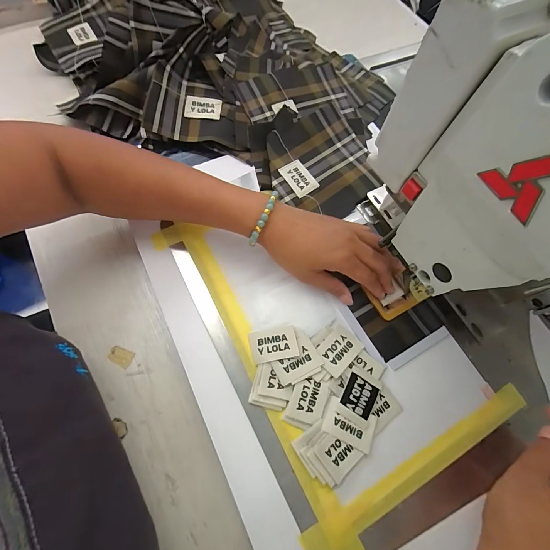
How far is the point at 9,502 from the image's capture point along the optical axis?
0.167m

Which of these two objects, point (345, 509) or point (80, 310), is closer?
point (345, 509)

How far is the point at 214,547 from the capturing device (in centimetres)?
26.1

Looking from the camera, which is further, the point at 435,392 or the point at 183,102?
the point at 183,102

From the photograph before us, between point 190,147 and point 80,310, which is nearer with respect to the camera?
point 80,310

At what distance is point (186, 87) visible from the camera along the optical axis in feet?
1.356

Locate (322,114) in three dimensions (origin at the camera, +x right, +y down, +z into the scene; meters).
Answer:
(0.067, -0.227, 0.415)

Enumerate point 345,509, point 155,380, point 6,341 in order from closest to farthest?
point 6,341
point 345,509
point 155,380

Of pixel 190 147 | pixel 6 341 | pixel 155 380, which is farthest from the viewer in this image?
pixel 190 147

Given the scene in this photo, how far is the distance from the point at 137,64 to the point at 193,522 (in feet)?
1.738

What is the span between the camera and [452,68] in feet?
0.575

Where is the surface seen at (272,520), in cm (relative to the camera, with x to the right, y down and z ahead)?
(-0.2, 21.7, 26.0)

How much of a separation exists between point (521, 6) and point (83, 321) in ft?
1.372

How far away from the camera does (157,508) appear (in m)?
0.266

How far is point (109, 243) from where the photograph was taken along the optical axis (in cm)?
35.8

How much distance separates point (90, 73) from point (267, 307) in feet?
1.460

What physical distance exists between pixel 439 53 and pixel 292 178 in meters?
0.222

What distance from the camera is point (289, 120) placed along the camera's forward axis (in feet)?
1.322

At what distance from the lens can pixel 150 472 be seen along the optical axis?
27.8 centimetres

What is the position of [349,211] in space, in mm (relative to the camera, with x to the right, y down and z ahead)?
(98, -85, 389)

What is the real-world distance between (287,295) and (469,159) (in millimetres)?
209

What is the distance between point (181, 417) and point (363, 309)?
0.743 feet

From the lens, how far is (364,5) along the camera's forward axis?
610 mm
